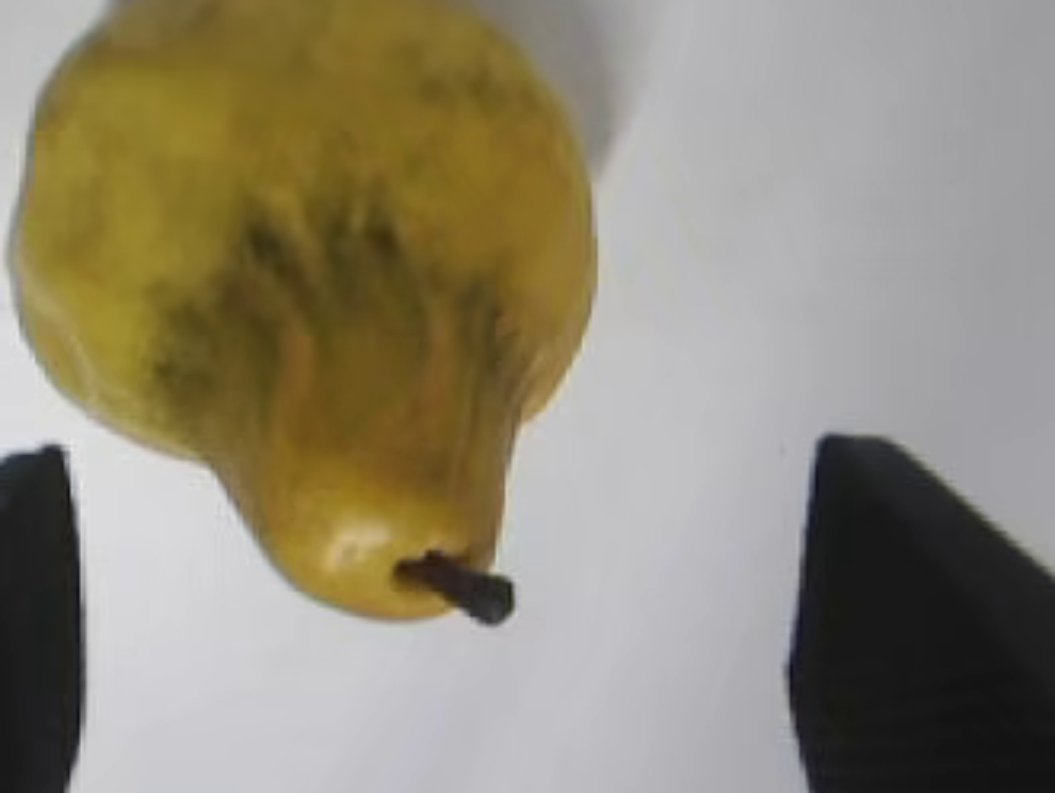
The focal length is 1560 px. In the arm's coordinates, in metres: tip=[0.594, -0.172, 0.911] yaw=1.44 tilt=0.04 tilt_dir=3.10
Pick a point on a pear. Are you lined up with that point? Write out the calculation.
Pear: pixel (298, 266)
Going straight down, the gripper lands at: (428, 259)
Gap right in the image ≈ -0.014 m
Gap up in the image ≈ -0.001 m
Image right, in the arm's axes = (cos(yaw), sin(yaw)) = (cos(1.44), sin(1.44)) = (0.130, 0.991)
Image up, in the arm's axes = (-sin(yaw), cos(yaw)) = (-0.991, 0.130)
Move = gap right × image right + gap up × image up = -0.014 × (0.130, 0.991) + (-0.001) × (-0.991, 0.130) = (-0.001, -0.014) m
New position = tip + move = (0.594, -0.172) + (-0.001, -0.014) = (0.593, -0.186) m
Distance to move = √((-0.001)² + (-0.014)²) = 0.014 m
Lined up (within 0.02 m)? 0.014 < 0.02, so yes
